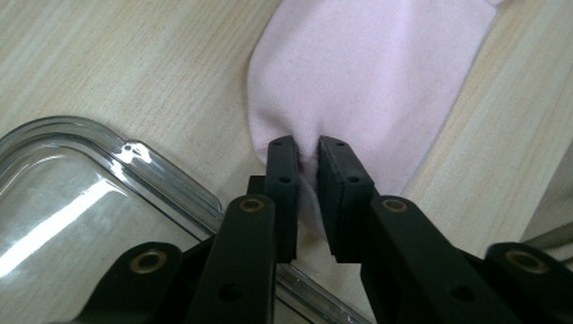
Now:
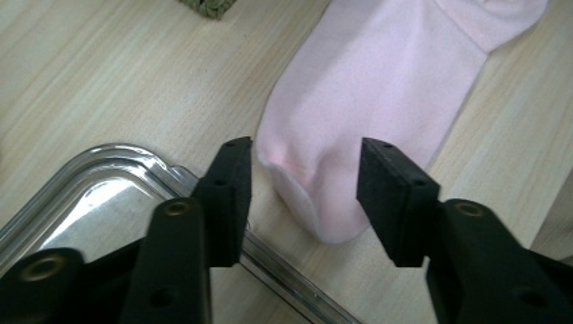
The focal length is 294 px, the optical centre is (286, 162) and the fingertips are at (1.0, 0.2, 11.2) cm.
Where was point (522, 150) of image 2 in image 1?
[525, 110]
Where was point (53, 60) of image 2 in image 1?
out of view
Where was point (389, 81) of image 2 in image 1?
[384, 47]
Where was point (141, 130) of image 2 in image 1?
[89, 100]
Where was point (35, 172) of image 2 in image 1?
out of view
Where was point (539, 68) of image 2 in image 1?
[546, 16]
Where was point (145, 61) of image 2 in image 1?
[89, 17]
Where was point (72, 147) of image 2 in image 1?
[5, 123]
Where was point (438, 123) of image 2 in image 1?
[442, 93]
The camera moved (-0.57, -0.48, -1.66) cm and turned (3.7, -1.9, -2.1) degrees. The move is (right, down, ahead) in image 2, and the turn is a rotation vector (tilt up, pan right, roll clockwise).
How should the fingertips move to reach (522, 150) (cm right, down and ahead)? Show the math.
Match in image 1: (525, 110)
Lens distortion: small
Without the rotation = (525, 110) rotated by (-3.7, 1.9, 2.1) degrees = (541, 137)
Disparity in x = 541 − 522 = 19 px
Pixels from centre = 541 − 286 = 255 px
Depth = (focal length × move right − pixels from centre × move ahead) / disparity = (294 × (-0.57) − 255 × (-1.66)) / 19 = (-167.58 − (-423.3)) / 19 = 255.72 / 19 = 13.5 cm
Right of the camera ≈ 11.0 cm
Down from the camera ≈ -0.5 cm
Offset = (right, down, depth) − fingertips = (11.0, -0.5, 13.5) − (1.0, 0.2, 11.2) = (10.0, -0.7, 2.3) cm
Between the fingers? no
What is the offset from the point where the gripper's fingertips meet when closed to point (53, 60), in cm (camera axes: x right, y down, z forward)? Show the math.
Match in image 1: out of view, so can't triangulate
Depth by eye ≈ 13.7 cm
Right of the camera ≈ -11.0 cm
Down from the camera ≈ -4.8 cm
Offset = (right, down, depth) − fingertips = (-11.0, -4.8, 13.7) − (1.0, 0.2, 11.2) = (-12.0, -5.0, 2.5) cm
Between the fingers? no
